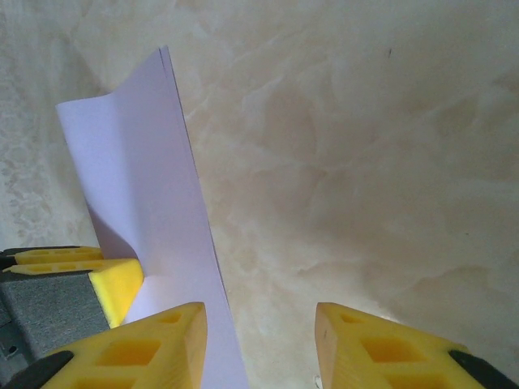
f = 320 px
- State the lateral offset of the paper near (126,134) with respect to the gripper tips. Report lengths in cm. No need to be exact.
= left 8
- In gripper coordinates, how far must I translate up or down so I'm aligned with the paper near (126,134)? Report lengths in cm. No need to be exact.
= up 3
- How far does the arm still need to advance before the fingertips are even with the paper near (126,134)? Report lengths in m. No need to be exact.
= 0.11
